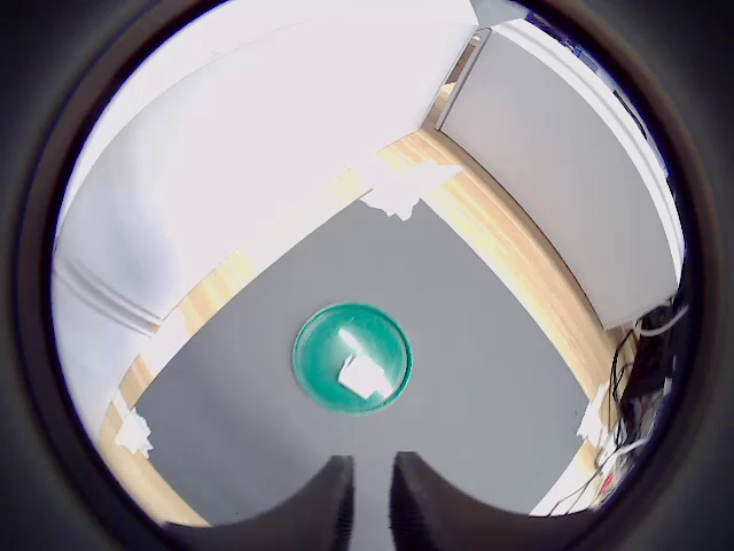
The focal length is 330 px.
Of the surface at column 596, row 215 and the surface at column 610, row 341, the one farther from the camera is the surface at column 610, row 341.
Depth-wise, the surface at column 540, row 251 exceeds the surface at column 562, row 147 by 9.6 centimetres.
When the surface at column 366, row 465 and the surface at column 197, row 226 are compared by camera distance, the farther is the surface at column 366, row 465.
The surface at column 338, row 324 appears at a camera distance of 24.2 centimetres.
The vector from the surface at column 562, row 147 to the surface at column 338, row 324 has a length of 25.9 centimetres.
